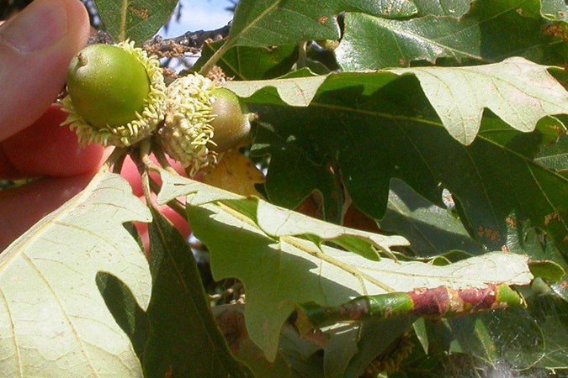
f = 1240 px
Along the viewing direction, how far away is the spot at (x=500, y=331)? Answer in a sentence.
Its depth is about 29.4 centimeters.
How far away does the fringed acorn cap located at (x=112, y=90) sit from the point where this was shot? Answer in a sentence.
The depth is 25.9 centimeters.
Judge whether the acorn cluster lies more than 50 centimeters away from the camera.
no
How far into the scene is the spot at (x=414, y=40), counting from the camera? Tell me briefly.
Approximately 28.4 centimeters.
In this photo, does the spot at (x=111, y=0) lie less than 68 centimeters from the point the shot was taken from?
yes
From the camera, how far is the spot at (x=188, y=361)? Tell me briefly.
Roughly 27.0 centimeters.
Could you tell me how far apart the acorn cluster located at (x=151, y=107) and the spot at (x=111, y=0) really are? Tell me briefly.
About 2.6 centimeters, straight-line.
